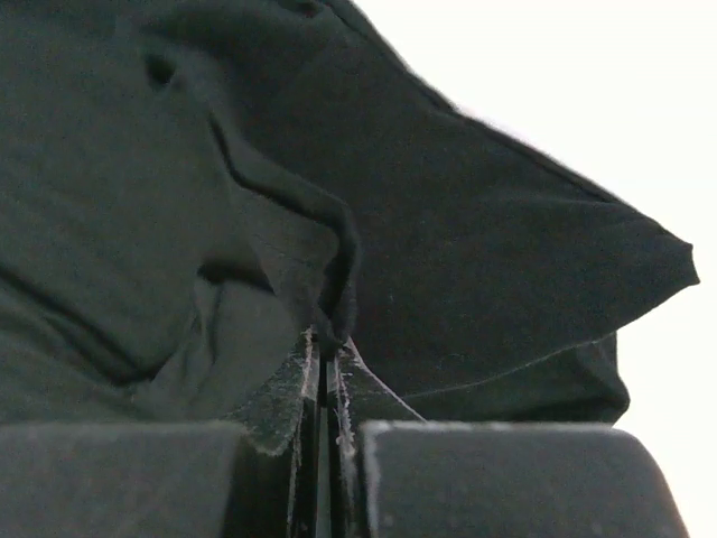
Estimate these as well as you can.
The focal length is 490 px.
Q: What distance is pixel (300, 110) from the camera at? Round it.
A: 0.25 m
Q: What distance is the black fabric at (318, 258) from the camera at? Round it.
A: 0.26 m
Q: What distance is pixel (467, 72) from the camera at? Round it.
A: 0.24 m
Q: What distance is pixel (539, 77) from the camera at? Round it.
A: 0.24 m
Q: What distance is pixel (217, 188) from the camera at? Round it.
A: 0.26 m
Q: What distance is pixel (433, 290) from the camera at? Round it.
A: 0.26 m
